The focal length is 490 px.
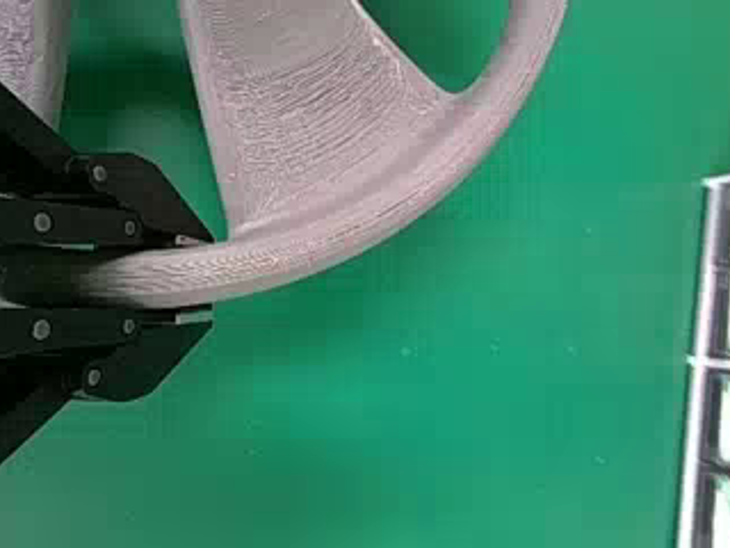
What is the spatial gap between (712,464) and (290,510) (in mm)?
332

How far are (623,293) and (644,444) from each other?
0.120 m

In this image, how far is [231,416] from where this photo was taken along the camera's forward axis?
0.222 metres

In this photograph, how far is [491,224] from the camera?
29.5cm

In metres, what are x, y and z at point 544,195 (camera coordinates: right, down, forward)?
(0.119, -0.052, 0.317)

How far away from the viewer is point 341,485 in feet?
0.800

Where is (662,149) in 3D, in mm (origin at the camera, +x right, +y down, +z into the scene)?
(244, -102, 382)

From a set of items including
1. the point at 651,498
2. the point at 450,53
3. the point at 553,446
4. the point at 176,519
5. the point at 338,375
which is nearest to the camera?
the point at 176,519

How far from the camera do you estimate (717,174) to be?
1.378 feet

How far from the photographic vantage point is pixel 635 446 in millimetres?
354

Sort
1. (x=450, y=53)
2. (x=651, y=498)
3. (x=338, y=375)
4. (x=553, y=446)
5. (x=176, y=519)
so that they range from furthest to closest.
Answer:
(x=651, y=498) → (x=553, y=446) → (x=450, y=53) → (x=338, y=375) → (x=176, y=519)

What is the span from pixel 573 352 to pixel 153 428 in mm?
257

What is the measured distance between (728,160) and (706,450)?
26.6 cm

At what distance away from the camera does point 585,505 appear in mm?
327

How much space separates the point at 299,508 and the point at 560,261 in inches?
8.64

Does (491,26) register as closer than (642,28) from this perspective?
Yes

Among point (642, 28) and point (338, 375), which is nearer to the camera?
point (338, 375)

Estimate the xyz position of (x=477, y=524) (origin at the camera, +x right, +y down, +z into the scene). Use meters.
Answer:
(0.067, 0.147, 0.283)

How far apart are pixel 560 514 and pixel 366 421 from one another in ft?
0.550

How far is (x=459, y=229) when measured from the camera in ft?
0.930

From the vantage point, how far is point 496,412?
11.47 inches

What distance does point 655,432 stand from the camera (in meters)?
0.366

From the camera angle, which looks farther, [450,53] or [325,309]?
[450,53]
